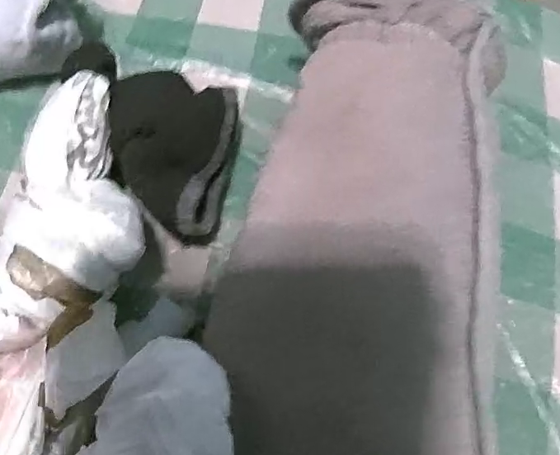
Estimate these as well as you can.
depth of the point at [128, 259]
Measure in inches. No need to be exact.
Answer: The depth is 6 in.
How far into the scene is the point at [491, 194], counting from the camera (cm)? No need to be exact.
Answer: Looks like 17 cm.
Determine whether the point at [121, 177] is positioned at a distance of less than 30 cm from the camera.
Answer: yes
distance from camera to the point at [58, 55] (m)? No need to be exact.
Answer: Close to 0.20 m.
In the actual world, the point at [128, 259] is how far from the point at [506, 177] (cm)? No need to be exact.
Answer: It comes to 17 cm.
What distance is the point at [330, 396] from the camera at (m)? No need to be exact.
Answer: Depth: 0.13 m.
